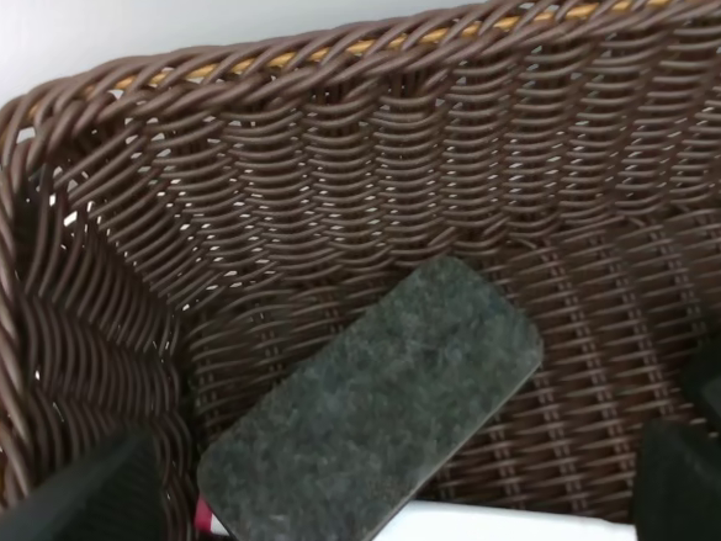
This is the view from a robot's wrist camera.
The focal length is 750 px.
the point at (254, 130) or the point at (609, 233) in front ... the point at (254, 130)
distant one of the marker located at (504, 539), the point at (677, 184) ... the point at (677, 184)
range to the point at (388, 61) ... 25.1 centimetres
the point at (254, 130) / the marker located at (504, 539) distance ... 17.7 centimetres
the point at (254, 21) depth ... 33.8 centimetres
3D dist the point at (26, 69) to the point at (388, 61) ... 18.6 centimetres
